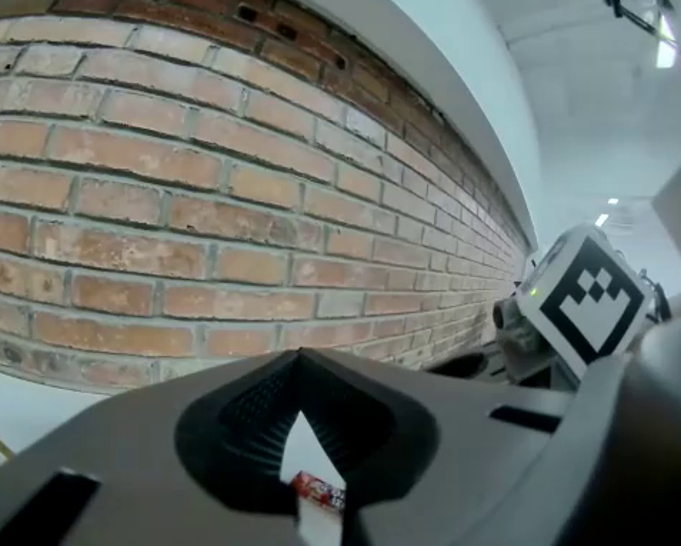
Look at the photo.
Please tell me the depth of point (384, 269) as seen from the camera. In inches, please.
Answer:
The camera is 18.9 in from point (384, 269).
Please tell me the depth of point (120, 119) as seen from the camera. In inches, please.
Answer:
The camera is 5.2 in from point (120, 119).
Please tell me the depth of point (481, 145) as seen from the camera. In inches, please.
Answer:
The camera is 23.9 in from point (481, 145).
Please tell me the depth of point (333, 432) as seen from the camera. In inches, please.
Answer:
The camera is 3.3 in from point (333, 432).
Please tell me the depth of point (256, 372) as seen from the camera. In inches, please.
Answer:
The camera is 3.2 in from point (256, 372).
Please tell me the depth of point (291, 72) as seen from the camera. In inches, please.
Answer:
The camera is 10.1 in from point (291, 72).
